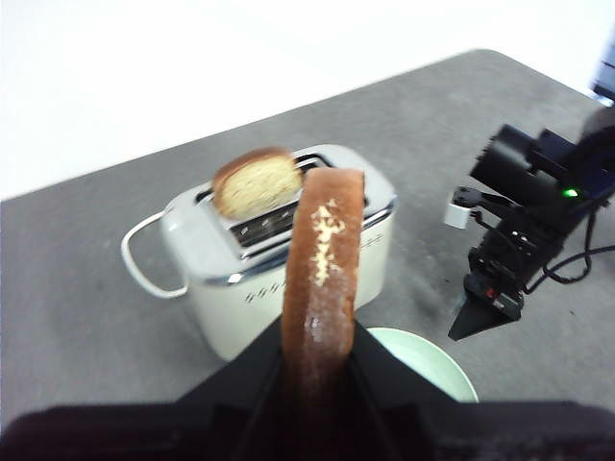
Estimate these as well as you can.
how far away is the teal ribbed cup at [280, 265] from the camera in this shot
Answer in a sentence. I'd need a view that shows the teal ribbed cup, and this one doesn't.
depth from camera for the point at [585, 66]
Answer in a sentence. The camera sees the point at [585, 66] at a depth of 61.1 inches.
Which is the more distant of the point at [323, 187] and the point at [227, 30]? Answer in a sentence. Between the point at [323, 187] and the point at [227, 30], the object deeper in the scene is the point at [227, 30].
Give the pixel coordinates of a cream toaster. [235, 305]
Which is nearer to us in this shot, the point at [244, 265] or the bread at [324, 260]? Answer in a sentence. When the point at [244, 265] and the bread at [324, 260] are compared by distance to the camera, the closer is the bread at [324, 260].
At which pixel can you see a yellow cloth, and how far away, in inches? I can't see the yellow cloth here.
